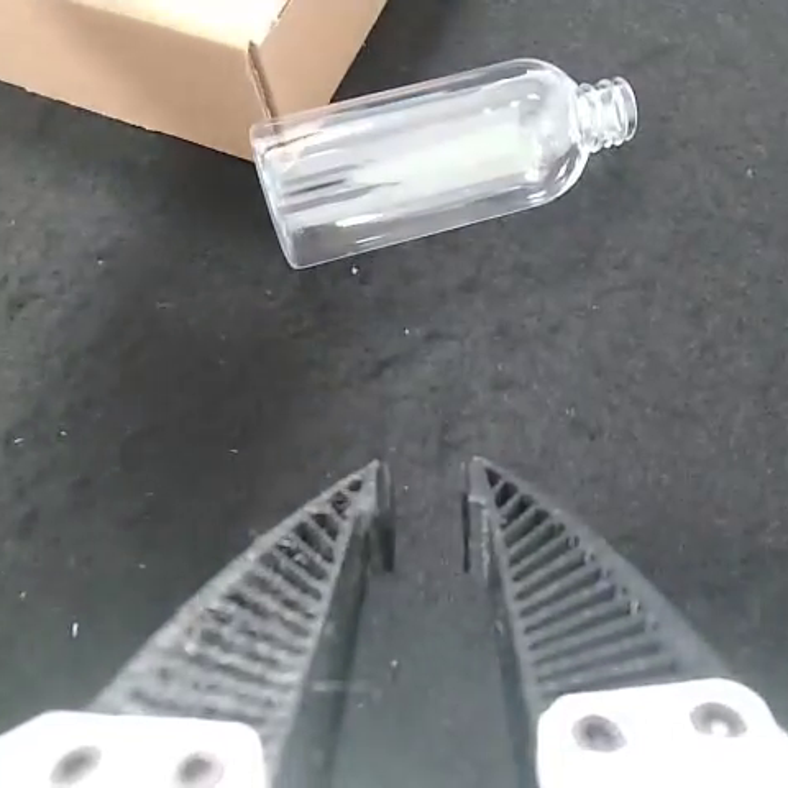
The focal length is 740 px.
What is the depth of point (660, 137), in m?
0.248
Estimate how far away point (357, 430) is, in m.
0.210
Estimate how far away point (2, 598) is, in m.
0.193
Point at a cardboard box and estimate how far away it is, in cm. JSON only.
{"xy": [189, 69], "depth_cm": 21.5}
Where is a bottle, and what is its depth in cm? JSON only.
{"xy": [386, 168], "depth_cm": 20.6}
